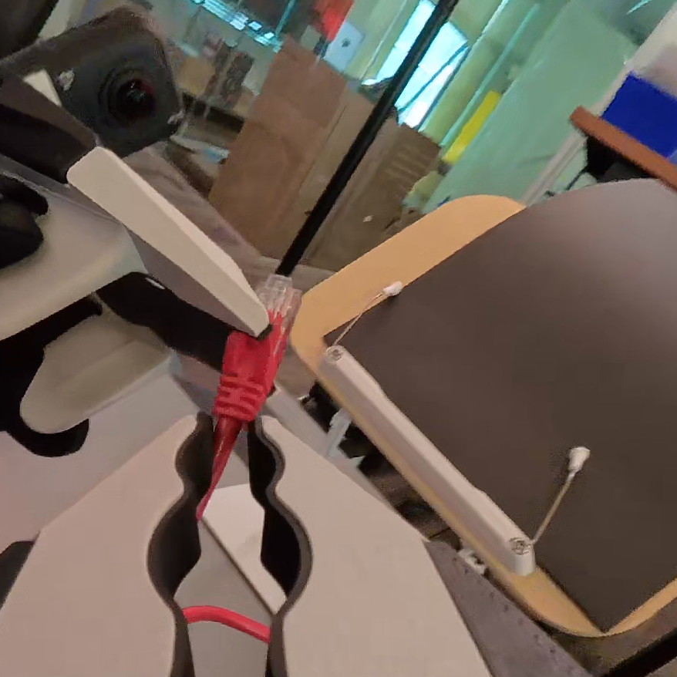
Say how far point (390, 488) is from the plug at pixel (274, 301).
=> I get 2.29 metres.
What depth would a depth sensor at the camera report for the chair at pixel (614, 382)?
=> 0.50 metres.
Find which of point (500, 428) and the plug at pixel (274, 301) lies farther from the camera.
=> Point (500, 428), it's more distant.
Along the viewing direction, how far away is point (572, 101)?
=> Close to 4.91 metres.
